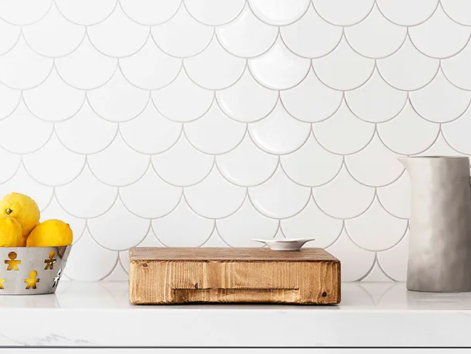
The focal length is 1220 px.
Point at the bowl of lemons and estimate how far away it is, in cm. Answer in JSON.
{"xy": [17, 250], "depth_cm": 199.0}
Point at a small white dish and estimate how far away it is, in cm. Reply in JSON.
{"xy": [283, 243], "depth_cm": 202.1}
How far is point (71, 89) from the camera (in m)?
2.26
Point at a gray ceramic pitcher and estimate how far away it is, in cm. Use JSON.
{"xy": [444, 224], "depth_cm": 209.2}
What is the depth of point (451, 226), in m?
2.09
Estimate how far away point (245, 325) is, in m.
1.85
